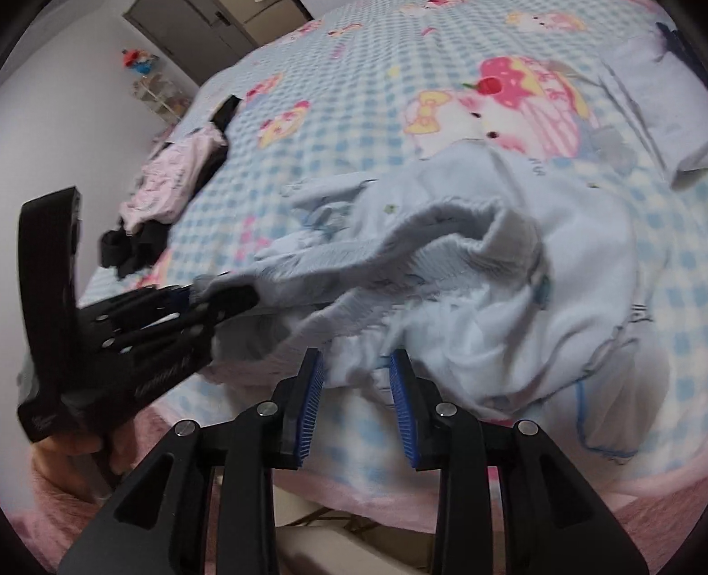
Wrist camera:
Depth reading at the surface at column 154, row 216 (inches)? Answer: That's 15.5 inches.
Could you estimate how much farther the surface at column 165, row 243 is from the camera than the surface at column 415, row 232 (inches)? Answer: Estimated 11.8 inches.
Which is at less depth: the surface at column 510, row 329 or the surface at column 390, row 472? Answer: The surface at column 510, row 329 is in front.
